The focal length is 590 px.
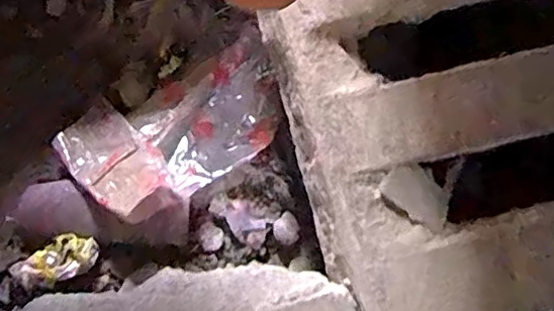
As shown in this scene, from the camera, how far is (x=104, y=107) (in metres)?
0.59

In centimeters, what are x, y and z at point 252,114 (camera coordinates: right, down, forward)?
(-2.6, -4.2, 60.2)

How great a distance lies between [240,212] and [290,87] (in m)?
0.17

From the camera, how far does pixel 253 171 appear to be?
60.3cm

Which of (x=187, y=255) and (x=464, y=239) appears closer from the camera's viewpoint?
(x=464, y=239)

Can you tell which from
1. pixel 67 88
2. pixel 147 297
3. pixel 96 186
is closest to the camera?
pixel 147 297

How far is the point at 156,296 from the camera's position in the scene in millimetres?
438

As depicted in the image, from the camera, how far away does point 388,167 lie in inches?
17.91

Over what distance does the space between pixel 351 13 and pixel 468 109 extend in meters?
0.11

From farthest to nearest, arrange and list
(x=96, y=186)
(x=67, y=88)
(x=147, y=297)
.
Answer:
(x=67, y=88) → (x=96, y=186) → (x=147, y=297)

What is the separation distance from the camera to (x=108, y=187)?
0.54 meters

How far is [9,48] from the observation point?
589mm

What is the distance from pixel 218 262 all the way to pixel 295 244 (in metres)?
0.08

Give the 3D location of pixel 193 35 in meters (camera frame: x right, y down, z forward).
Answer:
(-0.088, -0.127, 0.620)

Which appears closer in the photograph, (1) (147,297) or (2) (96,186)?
(1) (147,297)

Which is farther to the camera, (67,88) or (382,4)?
(67,88)

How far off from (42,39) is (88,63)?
2.14 inches

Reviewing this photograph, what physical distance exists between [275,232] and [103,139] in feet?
0.63

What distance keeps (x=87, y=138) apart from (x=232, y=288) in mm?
223

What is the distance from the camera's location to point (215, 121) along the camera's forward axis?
1.981 ft

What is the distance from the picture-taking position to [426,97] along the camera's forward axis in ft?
1.53

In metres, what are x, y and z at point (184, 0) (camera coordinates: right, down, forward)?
(-0.098, -0.165, 0.618)

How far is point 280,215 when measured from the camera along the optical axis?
0.59m
